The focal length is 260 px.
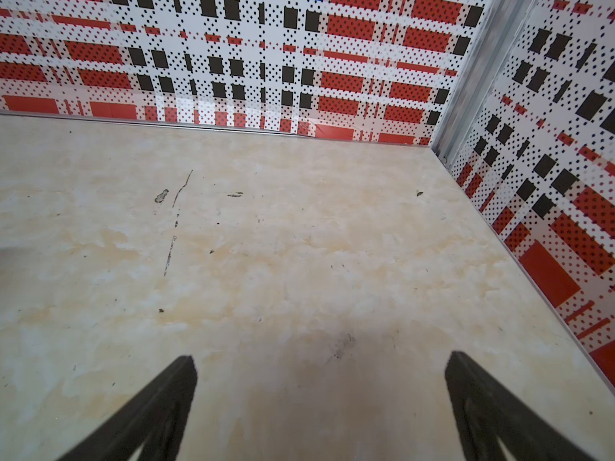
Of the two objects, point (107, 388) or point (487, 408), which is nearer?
point (487, 408)

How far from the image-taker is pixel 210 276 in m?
0.223

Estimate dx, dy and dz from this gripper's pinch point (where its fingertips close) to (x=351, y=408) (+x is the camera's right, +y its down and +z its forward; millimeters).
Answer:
(25, 58, 72)

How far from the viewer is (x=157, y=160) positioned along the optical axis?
32.8 centimetres

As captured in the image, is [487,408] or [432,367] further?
[432,367]

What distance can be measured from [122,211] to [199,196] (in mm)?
71

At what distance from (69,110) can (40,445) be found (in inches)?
18.13

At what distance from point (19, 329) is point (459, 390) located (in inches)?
10.39

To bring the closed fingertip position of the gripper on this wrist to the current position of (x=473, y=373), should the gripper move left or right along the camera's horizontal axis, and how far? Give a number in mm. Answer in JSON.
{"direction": "right", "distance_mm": 52}

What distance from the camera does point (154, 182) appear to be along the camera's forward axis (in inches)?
11.72

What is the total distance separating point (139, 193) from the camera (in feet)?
0.931

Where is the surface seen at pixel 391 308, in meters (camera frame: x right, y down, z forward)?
(0.072, 0.062, 0.217)

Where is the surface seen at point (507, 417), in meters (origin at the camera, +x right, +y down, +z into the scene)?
(0.056, 0.049, 0.072)

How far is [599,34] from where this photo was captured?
0.815ft

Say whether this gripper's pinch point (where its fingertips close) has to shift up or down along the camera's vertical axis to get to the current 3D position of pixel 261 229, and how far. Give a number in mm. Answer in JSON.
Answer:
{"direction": "up", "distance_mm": 50}

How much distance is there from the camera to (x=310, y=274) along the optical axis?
23.4cm

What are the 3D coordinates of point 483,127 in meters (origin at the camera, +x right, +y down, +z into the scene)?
(0.281, -0.155, 0.398)

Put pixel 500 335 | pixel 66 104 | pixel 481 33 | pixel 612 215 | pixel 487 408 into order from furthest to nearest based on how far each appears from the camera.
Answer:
pixel 66 104
pixel 481 33
pixel 612 215
pixel 500 335
pixel 487 408

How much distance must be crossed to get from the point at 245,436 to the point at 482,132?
47.5 centimetres

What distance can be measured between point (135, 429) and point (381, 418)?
15.0 cm

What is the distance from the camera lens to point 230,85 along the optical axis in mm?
414

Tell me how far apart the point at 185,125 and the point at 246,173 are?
0.628 feet

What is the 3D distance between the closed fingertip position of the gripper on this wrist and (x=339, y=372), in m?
0.098

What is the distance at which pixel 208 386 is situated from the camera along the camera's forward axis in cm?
16.9

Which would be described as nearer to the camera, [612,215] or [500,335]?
[500,335]

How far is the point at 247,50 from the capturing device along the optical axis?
381 millimetres

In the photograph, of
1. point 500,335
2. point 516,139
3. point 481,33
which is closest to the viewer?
point 500,335
